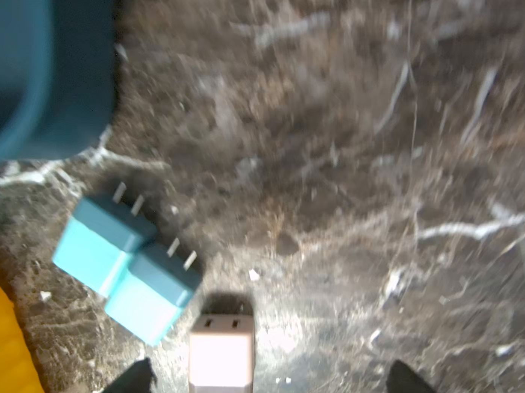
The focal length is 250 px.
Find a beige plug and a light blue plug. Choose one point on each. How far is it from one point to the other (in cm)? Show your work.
Beige plug: pixel (221, 359), depth ≈ 16.0 cm
Light blue plug: pixel (153, 292), depth ≈ 15.4 cm
Offset in the image plane ≈ 5.7 cm
Depth offset = 16.0 - 15.4 = 0.6 cm
Straight-line distance = √(offset in the image plane² + depth offset²) = √(5.7² + 0.6²) = 5.7 cm
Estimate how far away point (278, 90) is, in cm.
16.6
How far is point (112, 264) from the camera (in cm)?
15.2
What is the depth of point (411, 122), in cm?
16.8
